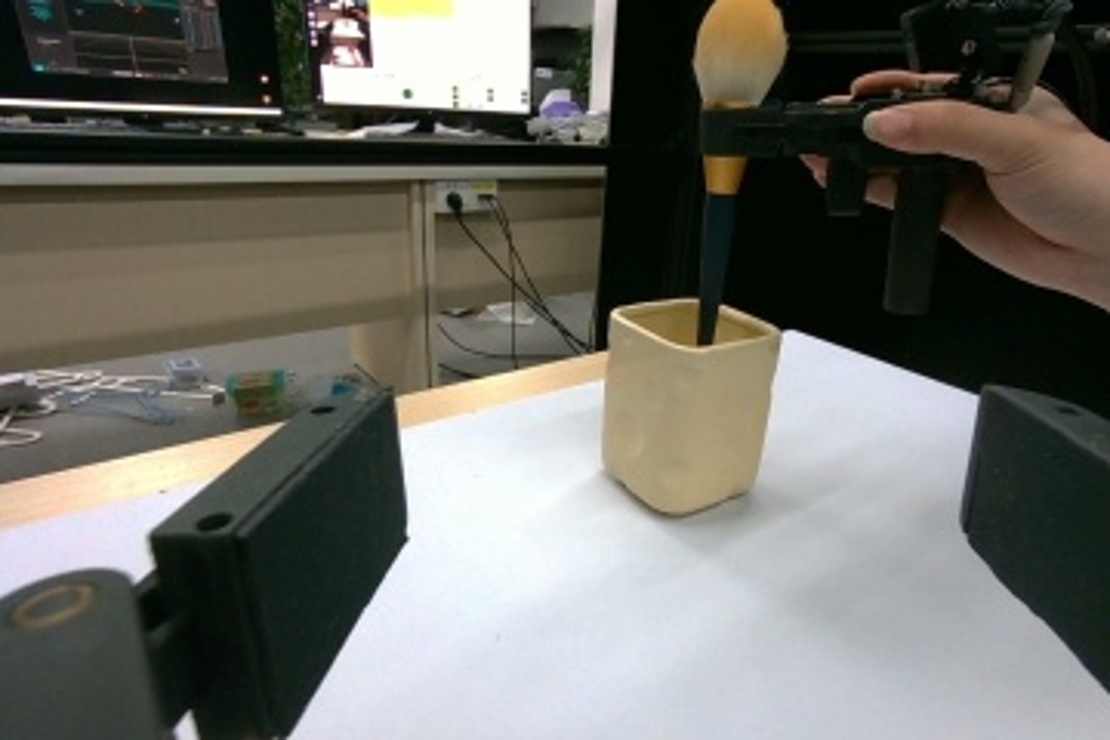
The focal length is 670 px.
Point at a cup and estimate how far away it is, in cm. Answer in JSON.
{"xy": [689, 393], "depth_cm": 36.0}
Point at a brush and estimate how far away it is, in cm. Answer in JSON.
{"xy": [738, 60], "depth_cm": 32.8}
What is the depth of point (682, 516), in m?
0.403
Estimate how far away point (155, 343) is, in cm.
135.7
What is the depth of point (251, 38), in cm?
159.1
